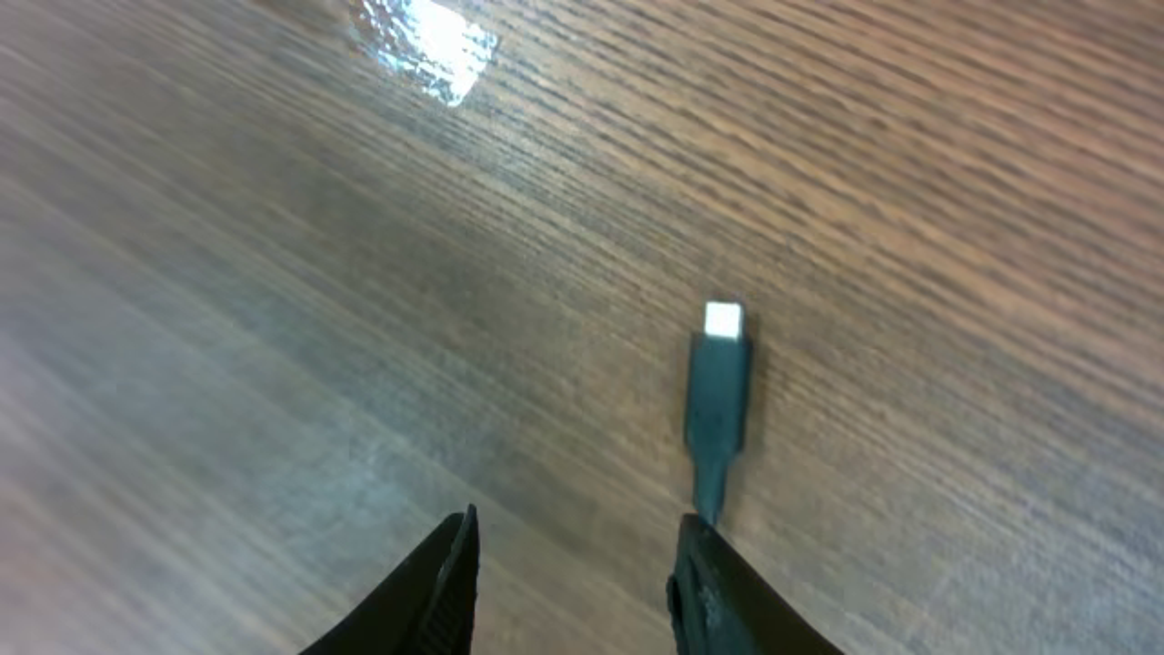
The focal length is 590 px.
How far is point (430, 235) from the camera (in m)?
0.136
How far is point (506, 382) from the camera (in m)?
0.134
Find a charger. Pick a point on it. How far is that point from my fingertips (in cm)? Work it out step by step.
Where the fingertips would meet: pixel (575, 542), depth ≈ 9.5 cm
Charger: pixel (717, 393), depth ≈ 11.9 cm
Ahead = object depth − fingertip depth = 11.9 − 9.5 = 2.4 cm
Right of the fingertips ≈ 2.9 cm
Down from the fingertips ≈ -2.1 cm
Distance = √(ahead² + right² + down²) = √(2.4² + 2.9² + (-2.1)²) = 4.3 cm
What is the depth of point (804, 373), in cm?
11.7
